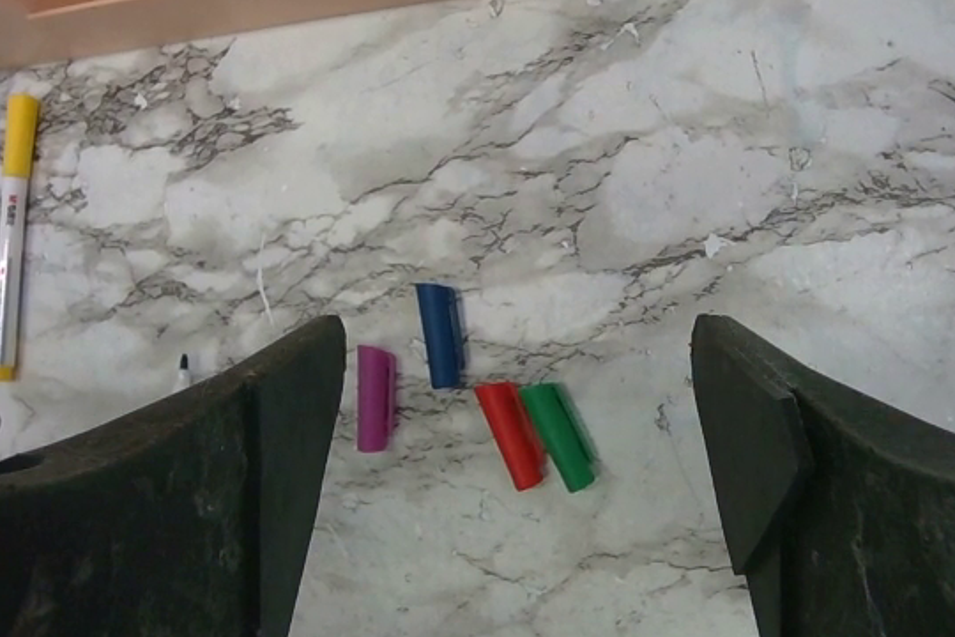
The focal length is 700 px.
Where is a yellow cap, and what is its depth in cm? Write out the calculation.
Location: (20, 137)
Edge pixels: (17, 175), (24, 94)
Size in pixels = √((24 - 17)² + (175 - 94)²) = 81 px
Physical size ≈ 4.1 cm
Depth = focal length × physical size / size in pixels = 700 × 4.1 / 81 = 35.4 cm
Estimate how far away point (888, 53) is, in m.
0.245
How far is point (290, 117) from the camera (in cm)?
31.0
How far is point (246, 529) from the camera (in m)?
0.099
